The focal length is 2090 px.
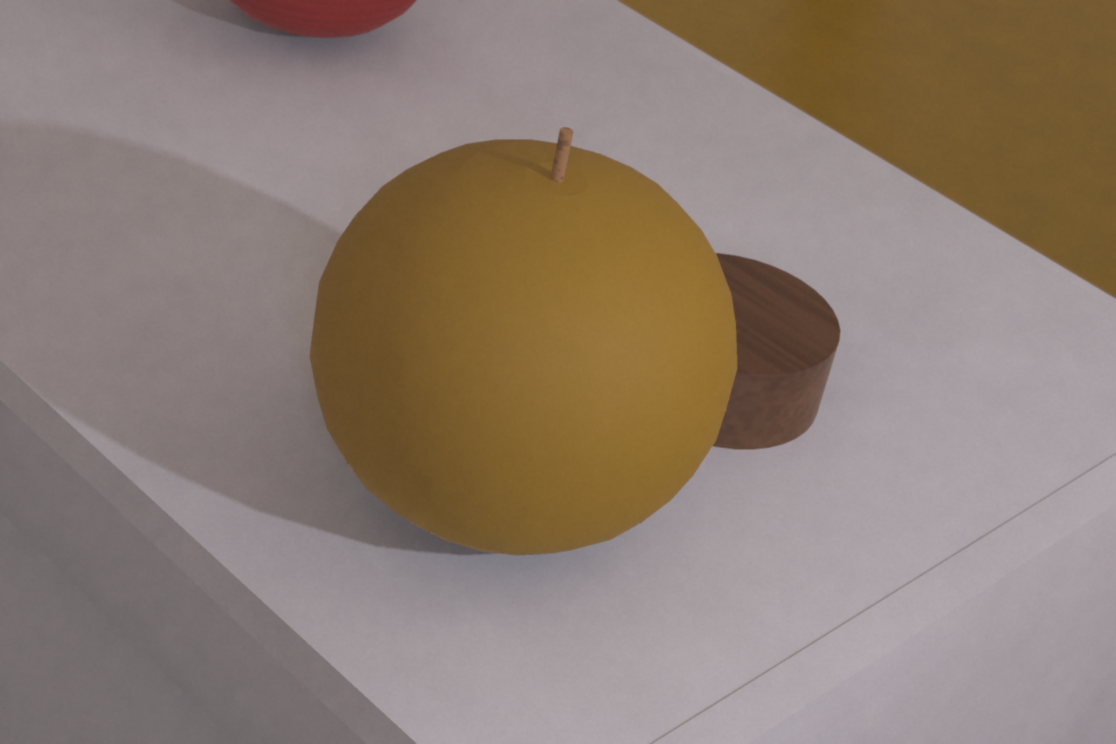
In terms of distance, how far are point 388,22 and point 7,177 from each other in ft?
0.407

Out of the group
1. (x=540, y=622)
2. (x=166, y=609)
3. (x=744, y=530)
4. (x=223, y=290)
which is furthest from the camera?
(x=166, y=609)

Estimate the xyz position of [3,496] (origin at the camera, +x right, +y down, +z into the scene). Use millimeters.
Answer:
(-167, 37, 629)

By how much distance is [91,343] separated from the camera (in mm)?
446

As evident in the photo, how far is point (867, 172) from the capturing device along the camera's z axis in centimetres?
56.7

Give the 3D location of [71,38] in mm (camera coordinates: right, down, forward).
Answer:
(-128, -88, 552)

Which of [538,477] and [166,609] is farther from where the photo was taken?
[166,609]

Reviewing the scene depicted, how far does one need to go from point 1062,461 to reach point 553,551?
5.42 inches

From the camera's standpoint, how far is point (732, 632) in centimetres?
40.6

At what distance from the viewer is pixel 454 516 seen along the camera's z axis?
38.3 centimetres

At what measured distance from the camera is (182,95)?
538 mm

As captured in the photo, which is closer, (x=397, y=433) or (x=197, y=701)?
(x=397, y=433)

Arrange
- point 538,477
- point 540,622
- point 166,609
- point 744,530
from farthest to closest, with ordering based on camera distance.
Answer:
point 166,609
point 744,530
point 540,622
point 538,477

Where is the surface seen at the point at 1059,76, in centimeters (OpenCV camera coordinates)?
(70.4, -41.5, 293.9)

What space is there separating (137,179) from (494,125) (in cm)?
10.0

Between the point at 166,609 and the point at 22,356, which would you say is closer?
the point at 22,356

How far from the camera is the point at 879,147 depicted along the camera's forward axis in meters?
2.673

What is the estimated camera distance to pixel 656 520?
43.0 centimetres

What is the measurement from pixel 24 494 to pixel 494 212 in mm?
291

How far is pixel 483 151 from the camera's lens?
1.287 feet

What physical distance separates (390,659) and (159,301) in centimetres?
11.9

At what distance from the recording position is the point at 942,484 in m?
0.457

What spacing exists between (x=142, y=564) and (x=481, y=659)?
0.709ft
